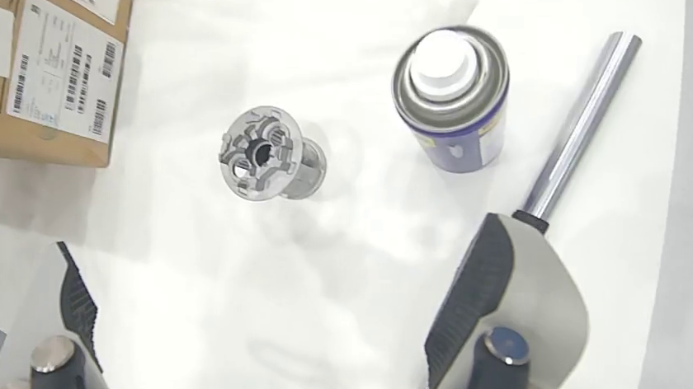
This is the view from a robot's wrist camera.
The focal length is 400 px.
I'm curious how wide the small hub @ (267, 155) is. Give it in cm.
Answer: 7.2 cm
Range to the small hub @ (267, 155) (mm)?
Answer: 240 mm
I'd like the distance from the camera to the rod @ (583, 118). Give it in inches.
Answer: 8.1 in
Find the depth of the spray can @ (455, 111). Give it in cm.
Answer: 15.3 cm
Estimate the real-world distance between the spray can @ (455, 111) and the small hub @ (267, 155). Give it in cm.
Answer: 11.7 cm
